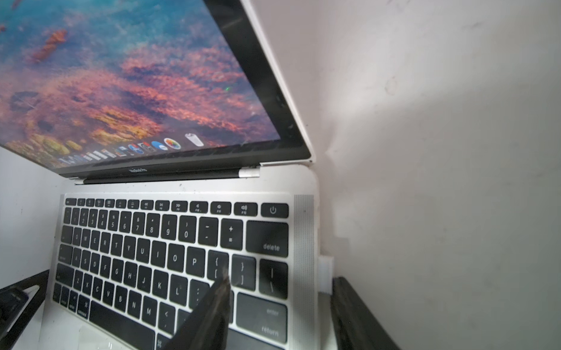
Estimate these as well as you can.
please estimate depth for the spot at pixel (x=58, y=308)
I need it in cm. Around 20.0 cm
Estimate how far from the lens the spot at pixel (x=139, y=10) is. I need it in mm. Around 52 mm
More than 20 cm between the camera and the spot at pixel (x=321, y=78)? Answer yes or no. No
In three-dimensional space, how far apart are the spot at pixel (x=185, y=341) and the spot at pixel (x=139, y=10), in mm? Around 88 mm
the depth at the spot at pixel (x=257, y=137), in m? Around 0.095 m
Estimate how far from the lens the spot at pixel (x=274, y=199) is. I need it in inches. Around 4.3 in
